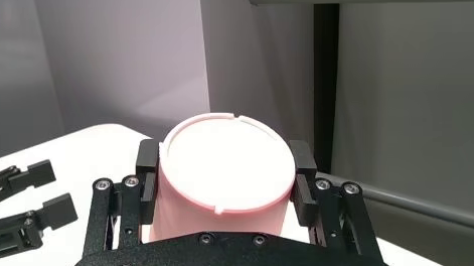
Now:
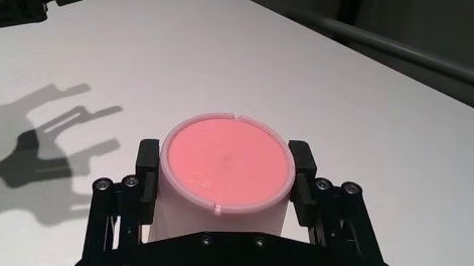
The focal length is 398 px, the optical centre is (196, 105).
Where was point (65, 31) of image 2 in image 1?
hidden
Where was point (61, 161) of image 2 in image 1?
out of view
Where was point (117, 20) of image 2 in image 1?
hidden
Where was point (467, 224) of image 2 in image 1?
out of view
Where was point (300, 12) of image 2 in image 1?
hidden
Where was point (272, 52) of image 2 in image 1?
hidden
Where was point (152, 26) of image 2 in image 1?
hidden
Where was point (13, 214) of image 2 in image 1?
out of view
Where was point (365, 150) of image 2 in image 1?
out of view
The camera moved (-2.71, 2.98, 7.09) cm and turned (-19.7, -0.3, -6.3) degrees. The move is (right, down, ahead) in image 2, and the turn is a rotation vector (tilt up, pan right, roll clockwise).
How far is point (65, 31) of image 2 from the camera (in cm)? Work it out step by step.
Match in image 1: hidden, so can't triangulate
Depth: about 44.6 cm
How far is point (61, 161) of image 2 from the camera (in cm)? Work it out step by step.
Match in image 1: out of view, so can't triangulate
Depth: about 29.5 cm
